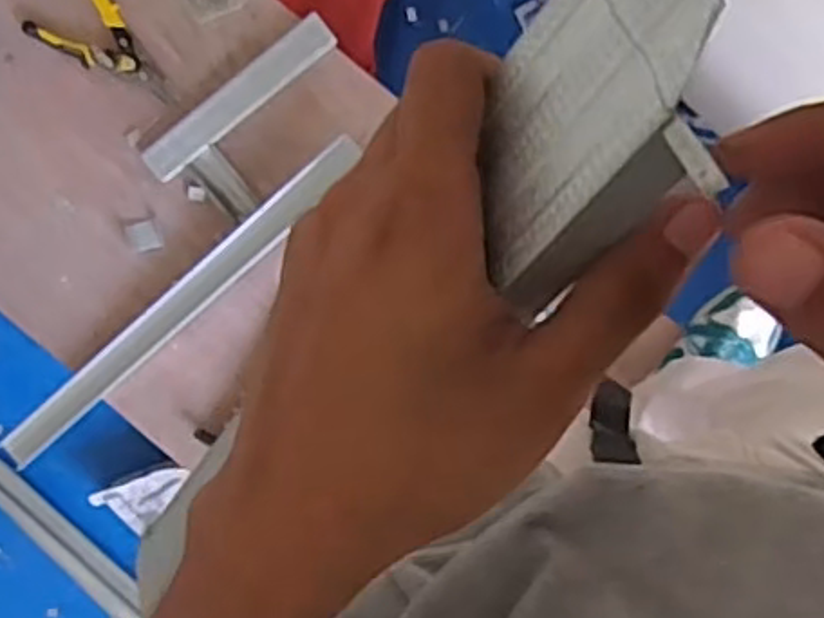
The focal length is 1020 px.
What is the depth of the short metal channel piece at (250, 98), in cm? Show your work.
Edges: (149, 170), (327, 26)
True size ~ 32.3 cm
Apparent size = sqrt((327 - 149)**2 + (170 - 26)**2) = 229 px
Depth = focal length * true size / apparent size = 1020 * 32.3 / 229 = 143.9 cm
